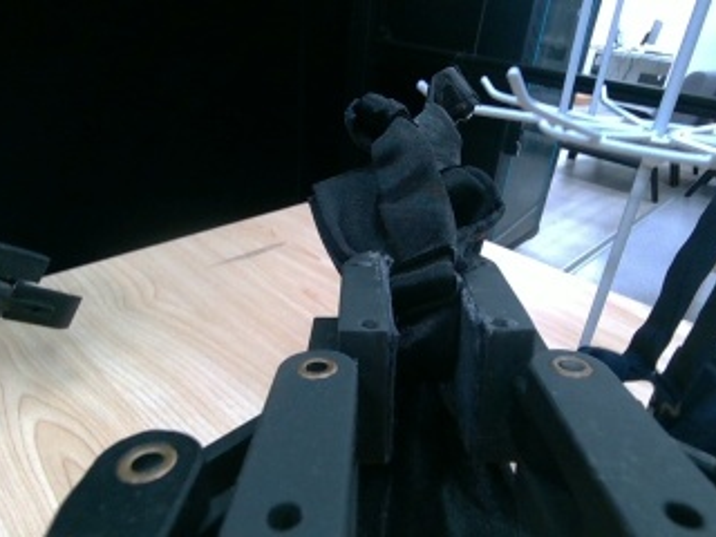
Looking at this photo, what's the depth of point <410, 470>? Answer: 0.082m.
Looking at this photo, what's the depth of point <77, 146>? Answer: 0.989m.
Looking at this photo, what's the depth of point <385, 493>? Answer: 0.080m.
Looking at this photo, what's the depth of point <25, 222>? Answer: 0.975m.
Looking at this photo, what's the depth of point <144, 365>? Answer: 0.351m.
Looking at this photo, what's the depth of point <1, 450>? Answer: 0.281m.
